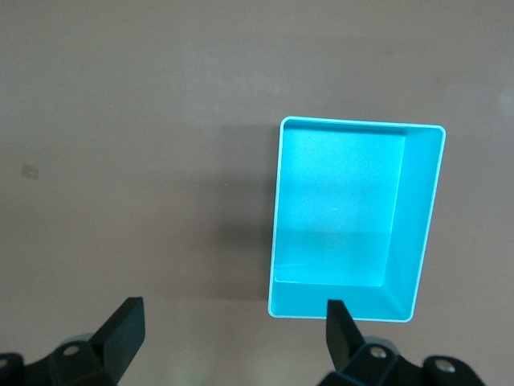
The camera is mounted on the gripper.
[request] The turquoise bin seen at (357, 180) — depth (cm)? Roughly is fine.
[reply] 56 centimetres
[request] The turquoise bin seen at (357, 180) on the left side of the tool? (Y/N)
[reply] N
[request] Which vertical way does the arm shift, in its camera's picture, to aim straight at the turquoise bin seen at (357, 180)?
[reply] Up
